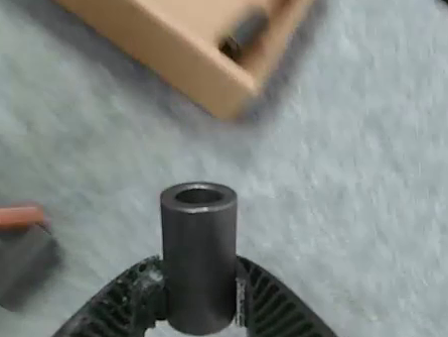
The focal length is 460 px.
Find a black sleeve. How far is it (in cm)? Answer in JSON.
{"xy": [198, 239], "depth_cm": 10.9}
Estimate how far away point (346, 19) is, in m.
0.33
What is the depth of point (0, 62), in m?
0.22
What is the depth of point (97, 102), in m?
0.24
